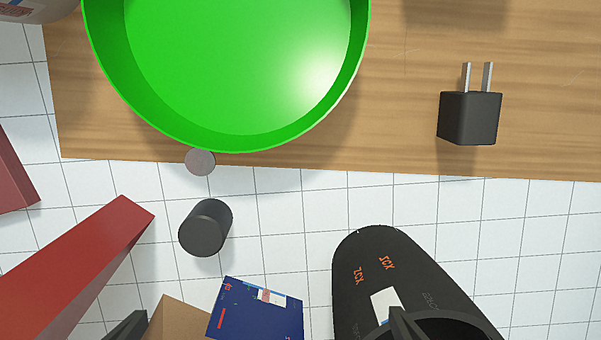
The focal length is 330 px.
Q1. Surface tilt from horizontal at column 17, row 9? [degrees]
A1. 88

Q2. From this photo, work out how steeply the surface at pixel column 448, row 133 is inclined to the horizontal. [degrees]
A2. 90

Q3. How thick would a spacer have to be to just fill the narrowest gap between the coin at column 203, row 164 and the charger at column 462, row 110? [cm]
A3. 14.8

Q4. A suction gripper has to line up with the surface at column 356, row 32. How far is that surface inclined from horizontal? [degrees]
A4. 83

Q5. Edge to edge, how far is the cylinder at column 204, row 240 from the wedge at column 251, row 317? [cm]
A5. 3.4

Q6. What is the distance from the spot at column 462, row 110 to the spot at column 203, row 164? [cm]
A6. 16.3

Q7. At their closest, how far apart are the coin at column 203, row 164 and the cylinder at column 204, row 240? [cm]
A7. 1.7

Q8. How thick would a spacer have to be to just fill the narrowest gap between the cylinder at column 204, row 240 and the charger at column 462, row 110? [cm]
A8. 14.9

